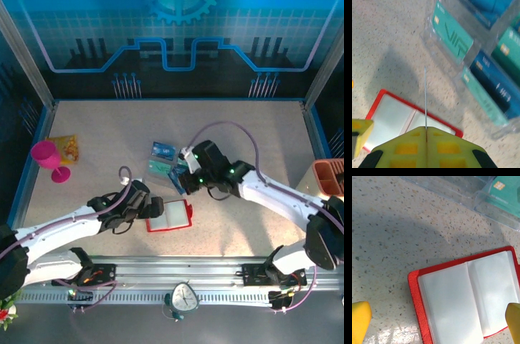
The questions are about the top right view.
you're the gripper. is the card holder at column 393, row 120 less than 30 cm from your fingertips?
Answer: Yes.
